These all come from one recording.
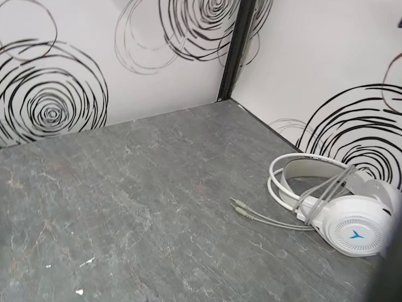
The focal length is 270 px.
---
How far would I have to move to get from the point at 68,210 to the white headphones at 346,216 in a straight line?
45.5 centimeters
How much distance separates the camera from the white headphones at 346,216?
47.5 centimeters
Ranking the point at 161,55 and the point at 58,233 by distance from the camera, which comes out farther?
the point at 161,55
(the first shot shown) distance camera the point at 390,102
62.0 centimeters
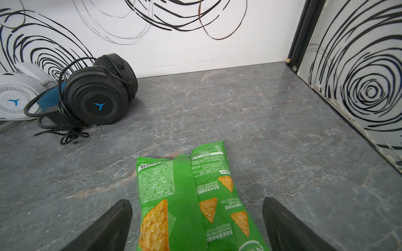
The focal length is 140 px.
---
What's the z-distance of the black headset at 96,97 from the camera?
25.0 centimeters
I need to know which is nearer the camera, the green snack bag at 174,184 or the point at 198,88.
the green snack bag at 174,184
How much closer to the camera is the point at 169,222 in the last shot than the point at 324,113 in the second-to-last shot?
59.1 centimeters
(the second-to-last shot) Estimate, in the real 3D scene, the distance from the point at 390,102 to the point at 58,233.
66.0 centimeters
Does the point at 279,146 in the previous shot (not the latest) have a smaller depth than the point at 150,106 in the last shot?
no
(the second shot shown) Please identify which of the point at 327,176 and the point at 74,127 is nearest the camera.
the point at 327,176
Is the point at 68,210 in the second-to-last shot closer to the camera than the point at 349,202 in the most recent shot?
no
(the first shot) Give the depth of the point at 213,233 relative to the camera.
48.4 centimeters
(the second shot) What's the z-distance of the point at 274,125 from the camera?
24.4 centimeters
